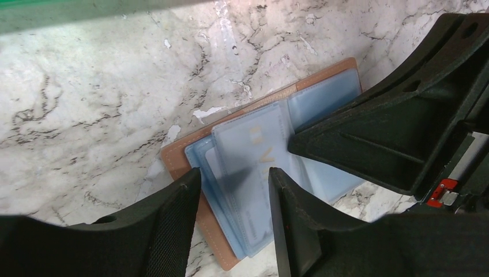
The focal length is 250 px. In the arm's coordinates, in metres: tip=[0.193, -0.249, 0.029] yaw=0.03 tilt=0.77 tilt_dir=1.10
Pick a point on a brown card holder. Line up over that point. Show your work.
Brown card holder: at (173, 157)
Where the gripper would land: (225, 165)
Error right in the picture: about -0.032 m
Error up in the picture: about 0.008 m
Picture right, in the arm's axes = (cos(yaw), sin(yaw)) = (cos(0.03), sin(0.03)) = (1.000, 0.030)
Picture up, in the arm's axes = (-sin(yaw), cos(yaw)) = (-0.030, 1.000)
Move = error right * picture right + error up * picture up = -0.032 * (1.000, 0.030) + 0.008 * (-0.030, 1.000) = (-0.032, 0.007) m
Goal = tip + move = (0.193, -0.249) + (-0.032, 0.007) = (0.161, -0.242) m
Length of the move = sqrt((-0.032)^2 + 0.007^2) = 0.033 m
Lined up to begin with (within 0.02 m)? 0.033 >= 0.02, so no
